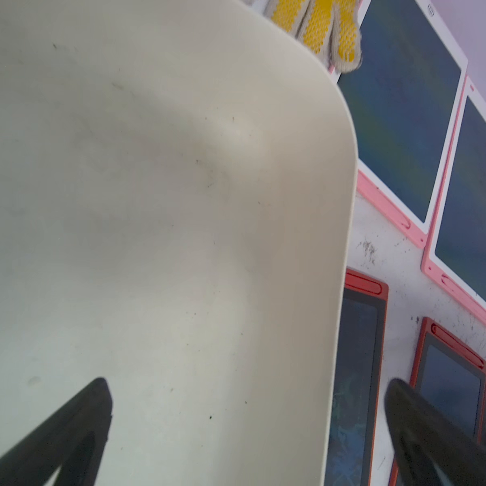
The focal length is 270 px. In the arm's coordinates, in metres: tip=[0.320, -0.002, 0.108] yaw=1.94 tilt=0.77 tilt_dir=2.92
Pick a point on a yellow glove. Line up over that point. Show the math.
Yellow glove: pixel (321, 22)
Where the gripper would land: (185, 344)
Offset right in the image ≈ 0.109 m
Offset up in the image ≈ 0.251 m
Image right, in the arm's axes = (cos(yaw), sin(yaw)) = (cos(1.94), sin(1.94)) = (-0.361, 0.933)
Image up, in the arm's axes = (-sin(yaw), cos(yaw)) = (-0.933, -0.361)
Move = offset right · image right + offset up · image up = 0.109 · (-0.361, 0.933) + 0.251 · (-0.933, -0.361) = (-0.274, 0.011) m
New position = tip + move = (0.320, -0.002) + (-0.274, 0.011) = (0.046, 0.009) m
Length of the move = √((-0.274)² + 0.011²) = 0.274 m
Lined up before moving (within 0.02 m)? 0.274 ≥ 0.02, so no
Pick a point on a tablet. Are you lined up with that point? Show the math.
Tablet: pixel (402, 92)
Where the gripper would land: (185, 344)
Offset right in the image ≈ 0.234 m
Offset up in the image ≈ 0.233 m
Image right, in the arm's axes = (cos(yaw), sin(yaw)) = (cos(1.94), sin(1.94)) = (-0.361, 0.933)
Image up, in the arm's axes = (-sin(yaw), cos(yaw)) = (-0.933, -0.361)
Move = offset right · image right + offset up · image up = 0.234 · (-0.361, 0.933) + 0.233 · (-0.933, -0.361) = (-0.302, 0.134) m
New position = tip + move = (0.320, -0.002) + (-0.302, 0.134) = (0.018, 0.132) m
Length of the move = √((-0.302)² + 0.134²) = 0.330 m
Lined up (within 0.02 m)? 0.330 ≥ 0.02, so no
